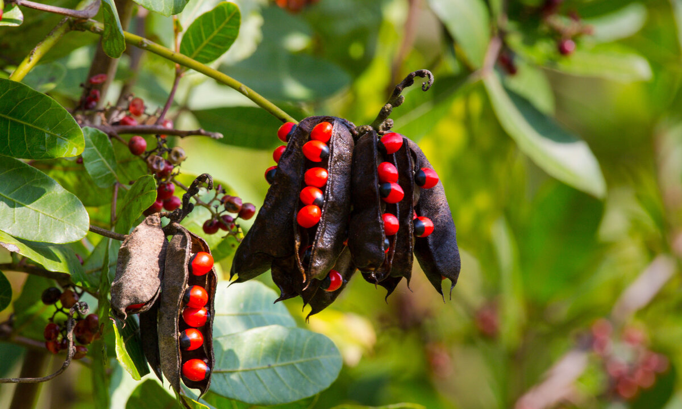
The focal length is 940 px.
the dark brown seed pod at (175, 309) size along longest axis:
39 mm
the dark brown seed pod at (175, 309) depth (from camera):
220 mm
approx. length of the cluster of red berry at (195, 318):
31 mm
